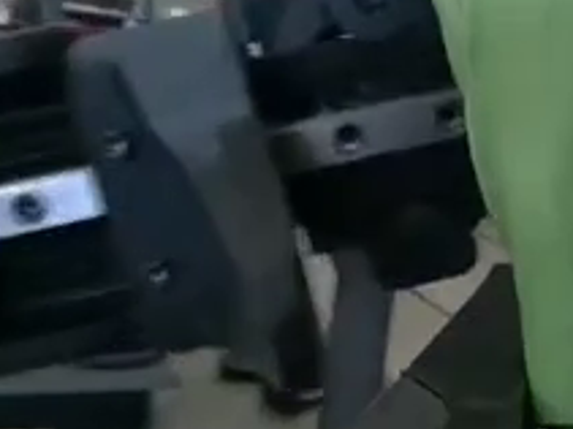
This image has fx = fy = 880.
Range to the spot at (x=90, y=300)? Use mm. 174 millimeters
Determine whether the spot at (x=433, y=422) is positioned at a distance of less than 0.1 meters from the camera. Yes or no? yes
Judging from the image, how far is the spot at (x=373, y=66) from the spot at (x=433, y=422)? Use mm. 111 millimeters
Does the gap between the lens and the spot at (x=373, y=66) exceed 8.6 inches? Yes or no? no
